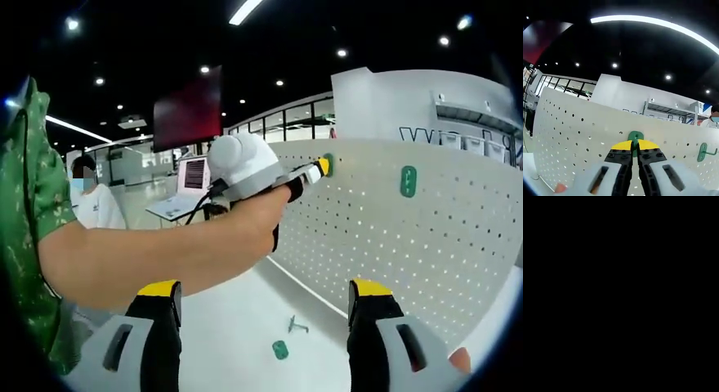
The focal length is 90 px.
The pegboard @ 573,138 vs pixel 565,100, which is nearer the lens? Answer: pegboard @ 573,138
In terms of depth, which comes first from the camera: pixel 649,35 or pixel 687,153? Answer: pixel 687,153
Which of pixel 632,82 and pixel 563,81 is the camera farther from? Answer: pixel 563,81
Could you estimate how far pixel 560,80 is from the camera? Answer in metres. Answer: 4.01
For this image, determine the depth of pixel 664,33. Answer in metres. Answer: 1.29
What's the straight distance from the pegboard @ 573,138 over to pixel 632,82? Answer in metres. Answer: 2.97
